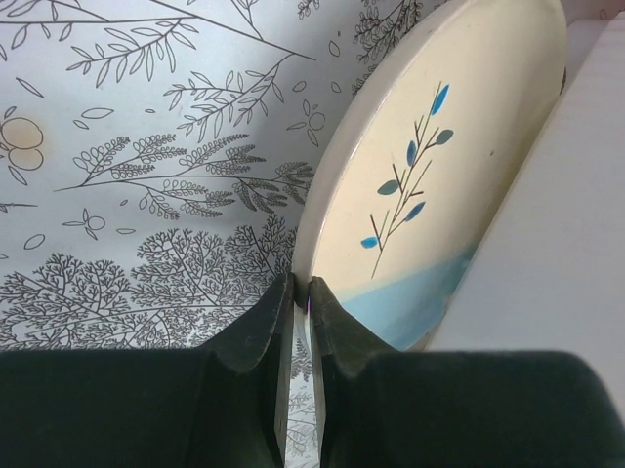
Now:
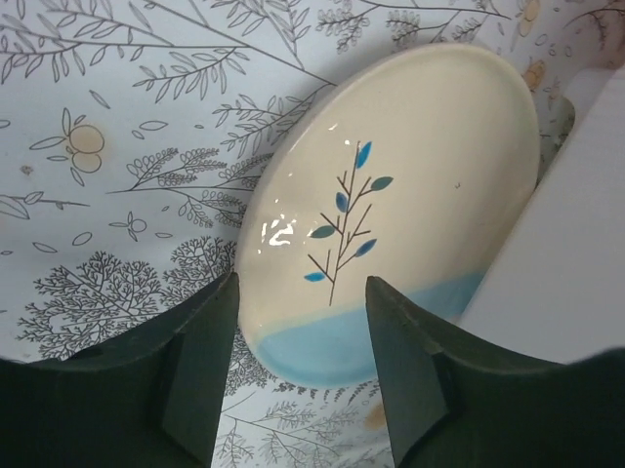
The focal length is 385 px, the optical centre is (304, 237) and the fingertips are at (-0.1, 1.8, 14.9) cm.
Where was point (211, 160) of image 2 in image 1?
[168, 147]
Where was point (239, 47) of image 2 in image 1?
[185, 18]
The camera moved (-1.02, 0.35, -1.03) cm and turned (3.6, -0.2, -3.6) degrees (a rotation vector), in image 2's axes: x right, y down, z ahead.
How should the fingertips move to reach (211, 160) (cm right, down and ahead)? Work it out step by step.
Same point in image 1: (168, 147)
Lens distortion: small
Without the rotation = (168, 147) rotated by (-3.6, 0.2, 3.6) degrees = (176, 164)
Shift in x = 176 − 211 = -35 px
Pixels from centre = 176 − 304 = -128 px
Depth = (focal length × move right − pixels from centre × move ahead) ÷ shift = (385 × (-1.02) − (-128) × (-1.03)) ÷ (-35) = (-392.7 − 131.84) ÷ (-35) = -524.54 ÷ (-35) = 15.0 cm
Right of the camera = (x − centre x) × depth ÷ focal length = (211 − 304) × 15.0 ÷ 385 = -3.6 cm
Down from the camera = (y − centre y) × depth ÷ focal length = (160 − 237) × 15.0 ÷ 385 = -3.0 cm
From the fingertips = (right, down, depth) − fingertips = (-3.6, -3.0, 15.0) − (-0.1, 1.8, 14.9) = (-3.5, -4.8, 0.1) cm
Between the fingers? no
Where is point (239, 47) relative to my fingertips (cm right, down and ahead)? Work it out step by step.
Same point in image 1: (185, 18)
Lens distortion: small
Without the rotation = (185, 18) rotated by (-3.6, 0.2, 3.6) degrees = (203, 42)
Shift in x = 203 − 239 = -36 px
Pixels from centre = 203 − 304 = -101 px
Depth = (focal length × move right − pixels from centre × move ahead) ÷ shift = (385 × (-1.02) − (-101) × (-1.03)) ÷ (-36) = (-392.7 − 104.03) ÷ (-36) = -496.73 ÷ (-36) = 13.8 cm
Right of the camera = (x − centre x) × depth ÷ focal length = (239 − 304) × 13.8 ÷ 385 = -2.3 cm
Down from the camera = (y − centre y) × depth ÷ focal length = (47 − 237) × 13.8 ÷ 385 = -6.8 cm
From the fingertips = (right, down, depth) − fingertips = (-2.3, -6.8, 13.8) − (-0.1, 1.8, 14.9) = (-2.2, -8.6, -1.1) cm
Between the fingers? no
